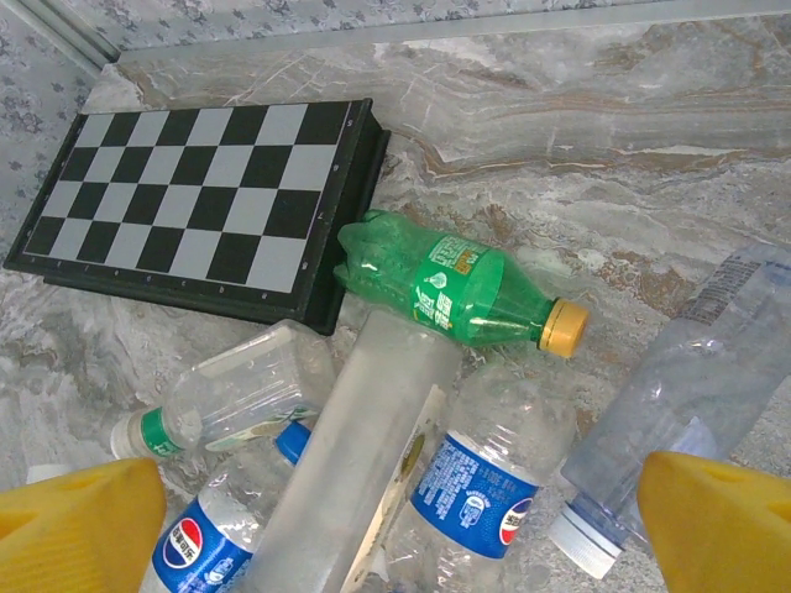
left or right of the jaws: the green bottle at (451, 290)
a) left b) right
b)
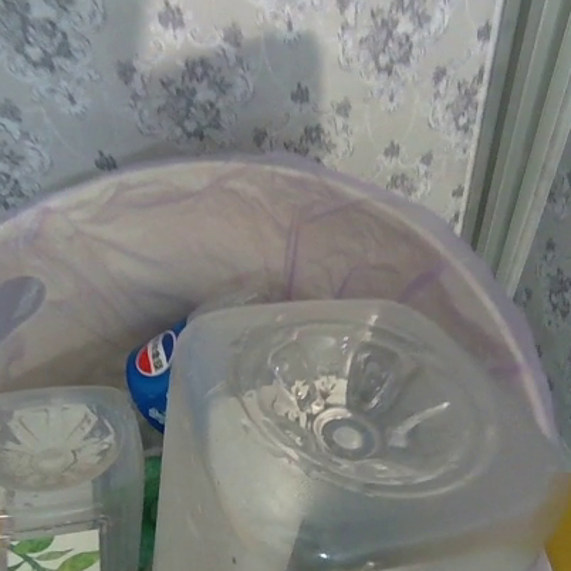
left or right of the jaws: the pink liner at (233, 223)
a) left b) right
a)
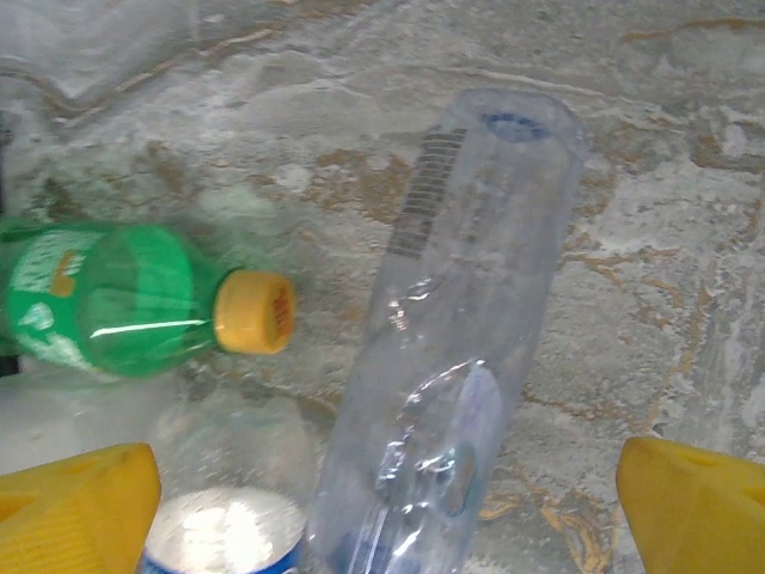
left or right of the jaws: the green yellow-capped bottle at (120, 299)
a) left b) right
a)
